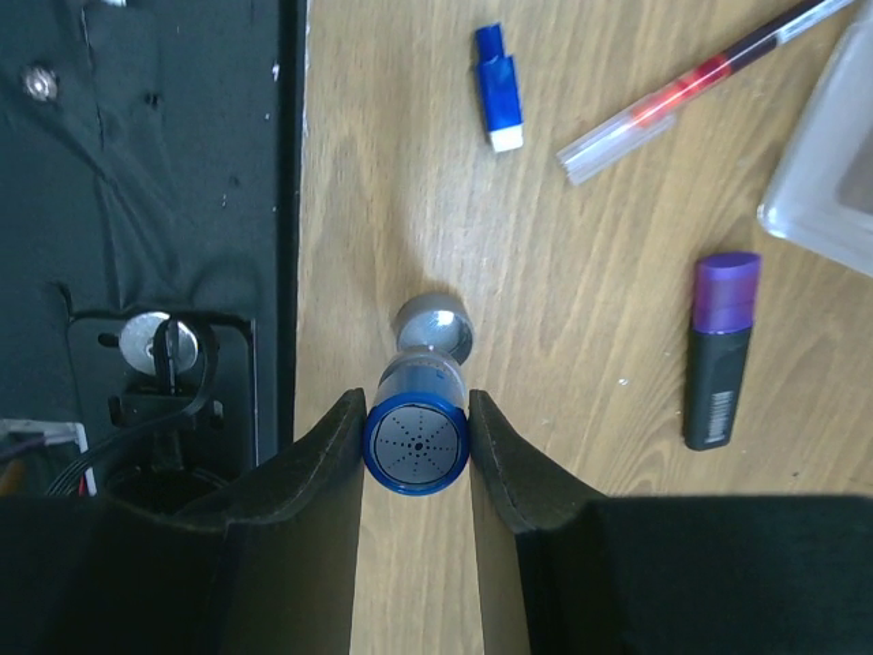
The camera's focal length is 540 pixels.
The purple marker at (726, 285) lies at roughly 22.6 centimetres from the camera.
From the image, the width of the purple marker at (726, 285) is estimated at 2.5 centimetres.
